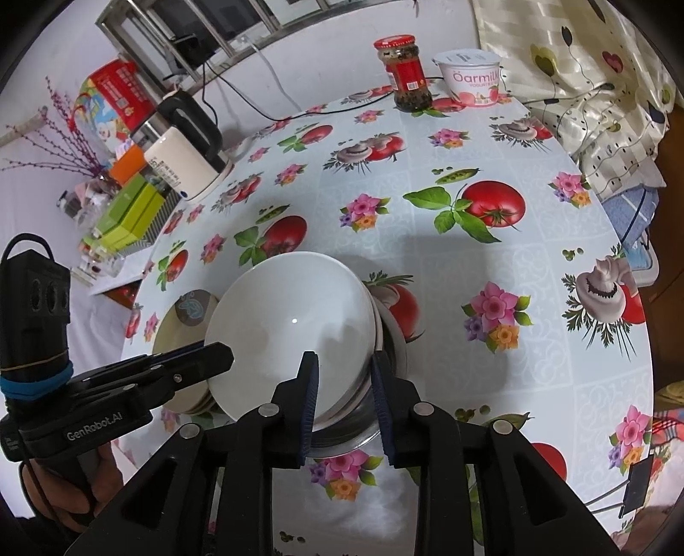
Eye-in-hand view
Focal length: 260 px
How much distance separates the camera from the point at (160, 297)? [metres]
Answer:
0.390 metres
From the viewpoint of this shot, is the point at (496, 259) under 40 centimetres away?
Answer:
yes
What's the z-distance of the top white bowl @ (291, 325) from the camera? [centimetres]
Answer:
18.1 centimetres
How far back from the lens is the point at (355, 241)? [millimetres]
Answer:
266 millimetres
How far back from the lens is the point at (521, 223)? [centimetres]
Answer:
20.0 centimetres
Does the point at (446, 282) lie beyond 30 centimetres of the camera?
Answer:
no
